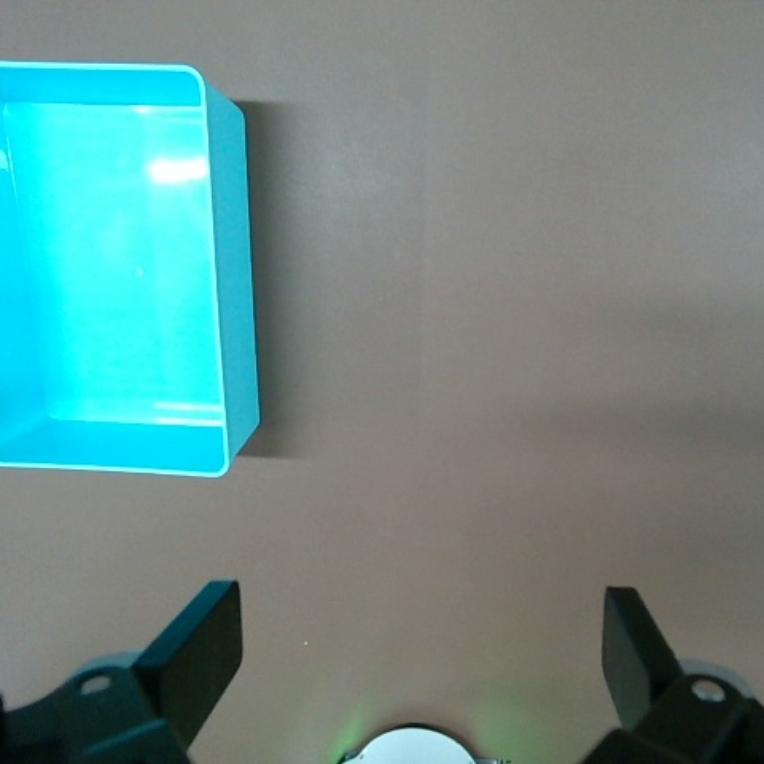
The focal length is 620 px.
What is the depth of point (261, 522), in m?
0.640
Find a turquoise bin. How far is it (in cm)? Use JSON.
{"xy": [101, 319], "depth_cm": 60.0}
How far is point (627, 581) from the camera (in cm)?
64.0
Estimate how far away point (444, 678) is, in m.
0.675
